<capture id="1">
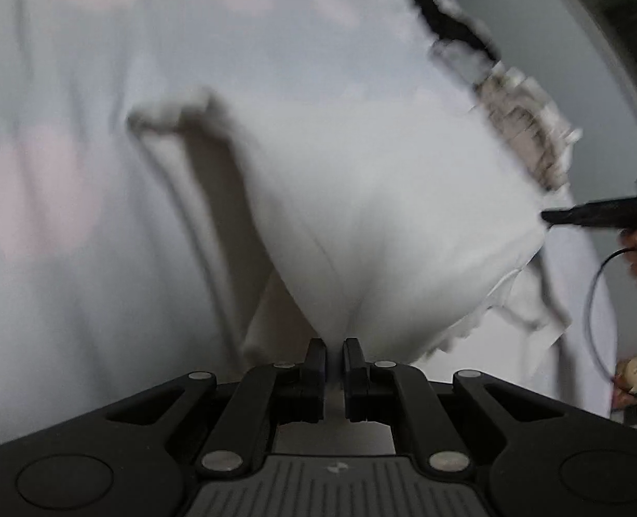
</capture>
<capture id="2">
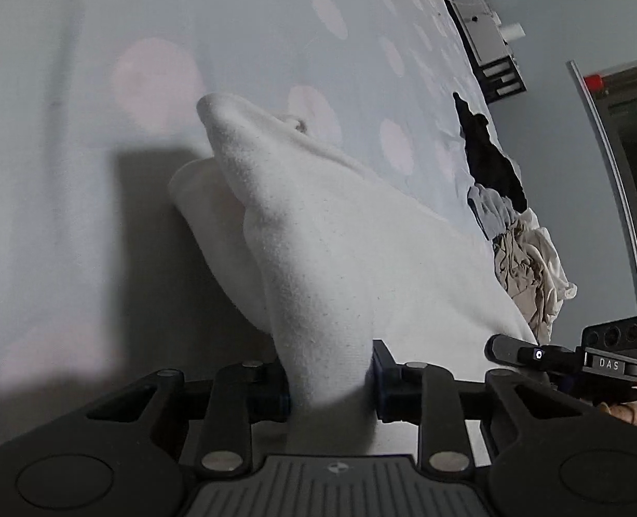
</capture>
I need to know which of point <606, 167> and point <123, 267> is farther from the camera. Point <606, 167>.
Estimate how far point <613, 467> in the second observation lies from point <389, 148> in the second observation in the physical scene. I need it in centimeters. 38.4 cm.
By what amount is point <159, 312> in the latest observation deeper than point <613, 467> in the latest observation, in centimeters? 11.9 cm.
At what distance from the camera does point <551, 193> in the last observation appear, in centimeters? 153.1 cm.
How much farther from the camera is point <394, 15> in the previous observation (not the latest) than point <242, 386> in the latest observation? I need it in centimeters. 41.8 cm.
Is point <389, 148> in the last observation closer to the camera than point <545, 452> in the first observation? No.
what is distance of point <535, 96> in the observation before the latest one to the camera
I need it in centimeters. 74.0 cm.
